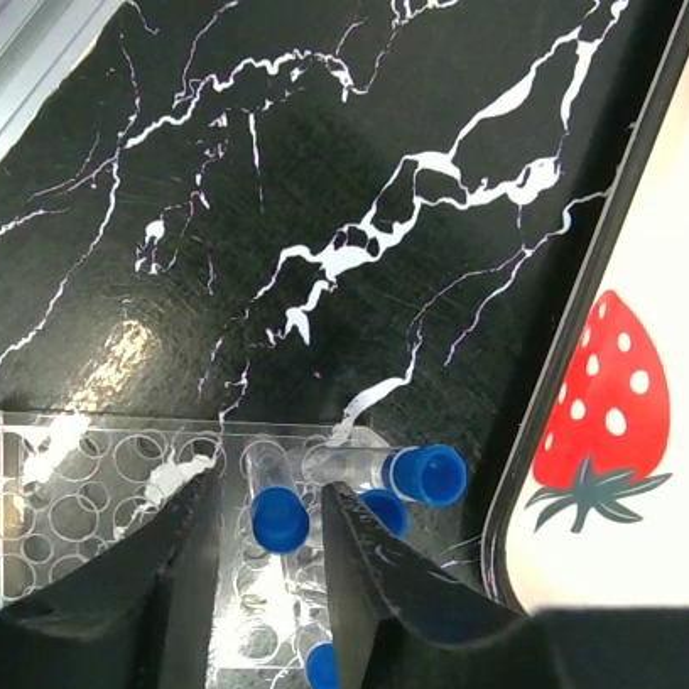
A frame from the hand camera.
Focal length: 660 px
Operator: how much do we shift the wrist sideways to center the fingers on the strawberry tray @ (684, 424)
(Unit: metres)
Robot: right: 0.148m
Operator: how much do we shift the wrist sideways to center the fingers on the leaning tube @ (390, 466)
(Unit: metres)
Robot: right: 0.027m
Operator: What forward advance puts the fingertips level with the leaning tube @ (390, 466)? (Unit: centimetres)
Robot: 0.6cm
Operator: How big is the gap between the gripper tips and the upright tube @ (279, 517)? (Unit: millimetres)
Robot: 7mm
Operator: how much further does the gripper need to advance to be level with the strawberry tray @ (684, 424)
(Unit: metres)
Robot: 0.069m
